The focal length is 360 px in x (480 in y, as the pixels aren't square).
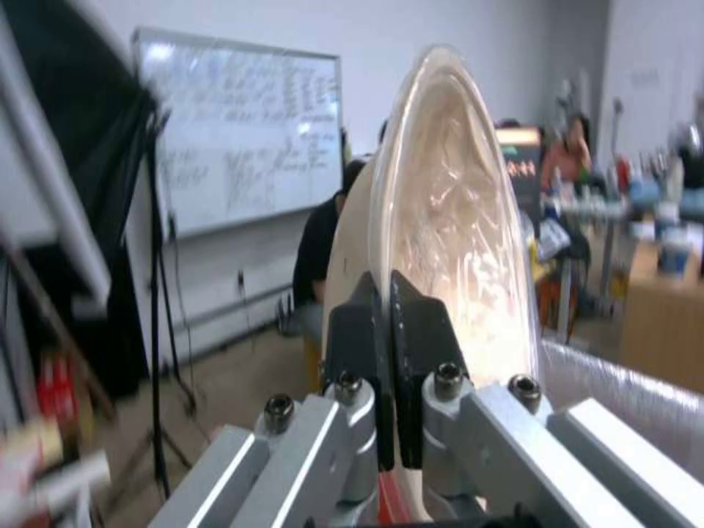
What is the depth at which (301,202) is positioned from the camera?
2636 millimetres

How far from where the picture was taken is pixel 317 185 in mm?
2655

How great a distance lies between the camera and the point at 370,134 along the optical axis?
254.3 cm

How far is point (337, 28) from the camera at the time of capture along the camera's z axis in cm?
218.6

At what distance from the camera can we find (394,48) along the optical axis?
7.715 feet

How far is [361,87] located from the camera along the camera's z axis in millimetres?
2377
